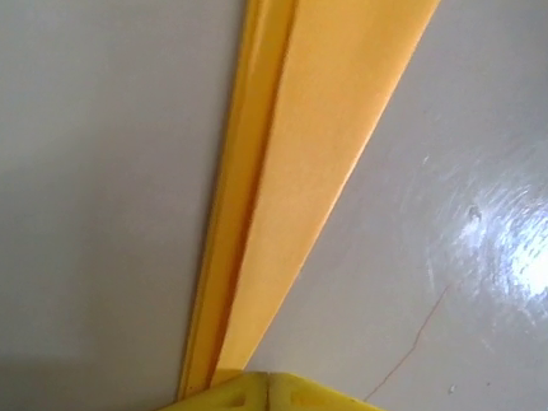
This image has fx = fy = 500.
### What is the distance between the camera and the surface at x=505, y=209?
approx. 13.0 centimeters

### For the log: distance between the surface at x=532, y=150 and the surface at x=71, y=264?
approx. 11.6 centimeters

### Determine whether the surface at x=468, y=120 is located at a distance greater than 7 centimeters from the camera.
yes

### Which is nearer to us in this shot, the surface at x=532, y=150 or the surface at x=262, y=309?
the surface at x=262, y=309

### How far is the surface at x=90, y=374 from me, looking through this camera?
approx. 7.2 centimeters

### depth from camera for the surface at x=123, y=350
approx. 7.5 centimeters

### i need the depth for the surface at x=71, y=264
approx. 6.7 centimeters

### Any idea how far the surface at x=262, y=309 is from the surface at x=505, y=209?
approx. 7.6 centimeters

